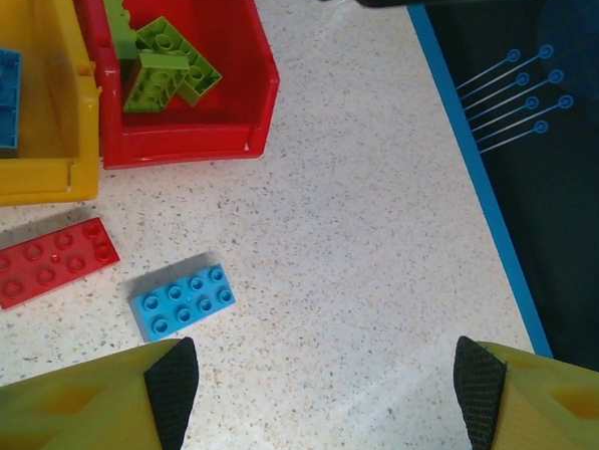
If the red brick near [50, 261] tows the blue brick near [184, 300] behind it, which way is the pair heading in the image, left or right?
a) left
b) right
a
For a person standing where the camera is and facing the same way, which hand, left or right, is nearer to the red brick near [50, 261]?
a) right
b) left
b
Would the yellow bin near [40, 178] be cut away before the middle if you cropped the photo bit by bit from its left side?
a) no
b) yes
b
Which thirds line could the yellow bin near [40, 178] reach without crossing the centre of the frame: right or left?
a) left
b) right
a
